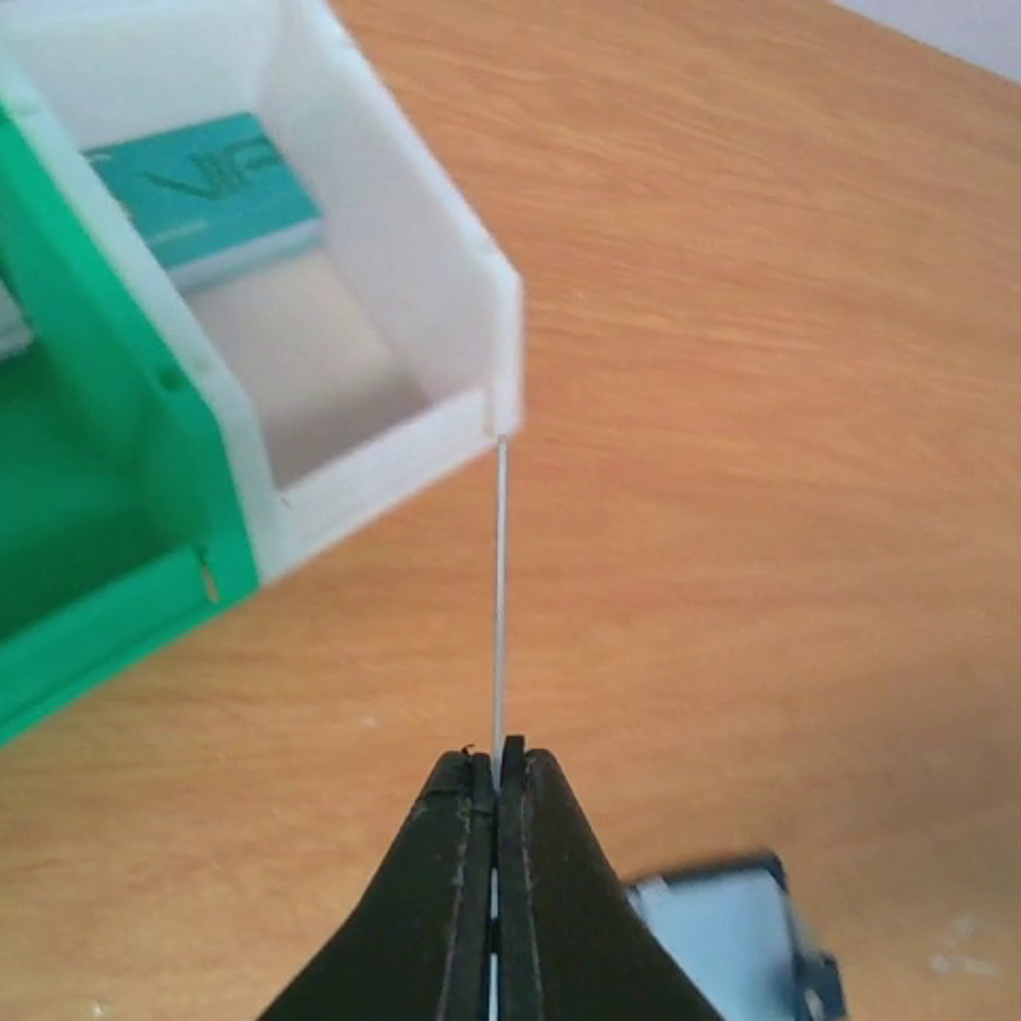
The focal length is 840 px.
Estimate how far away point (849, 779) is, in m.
0.385
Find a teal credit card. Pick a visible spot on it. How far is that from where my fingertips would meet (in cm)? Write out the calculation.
Where the fingertips would meet: at (496, 799), depth ≈ 9.5 cm
Teal credit card: at (211, 192), depth ≈ 31.5 cm
Forward = object depth − fingertip depth = 31.5 − 9.5 = 22.0 cm
Right of the fingertips ≈ -10.7 cm
Down from the fingertips ≈ -15.2 cm
Straight-line distance = √(forward² + right² + down²) = √(22.0² + (-10.7)² + (-15.2)²) = 28.8 cm
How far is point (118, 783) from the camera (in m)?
0.258
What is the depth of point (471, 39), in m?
0.436
